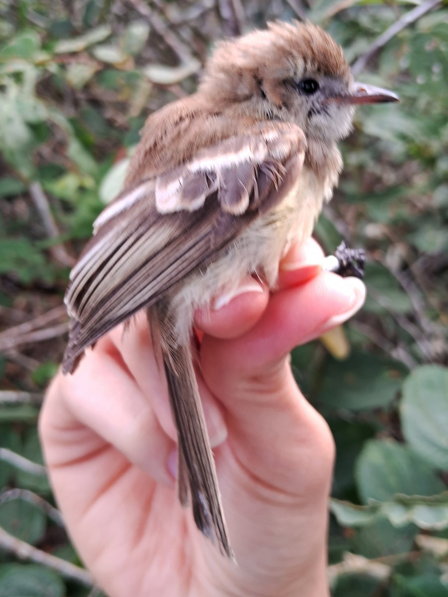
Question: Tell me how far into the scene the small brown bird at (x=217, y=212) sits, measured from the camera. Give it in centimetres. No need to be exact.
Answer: 13

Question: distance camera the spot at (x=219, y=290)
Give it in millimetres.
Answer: 139

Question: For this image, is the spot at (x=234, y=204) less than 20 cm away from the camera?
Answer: yep

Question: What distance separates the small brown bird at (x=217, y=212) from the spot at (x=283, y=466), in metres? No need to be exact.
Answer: 0.06

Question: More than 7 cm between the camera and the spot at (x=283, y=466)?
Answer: yep

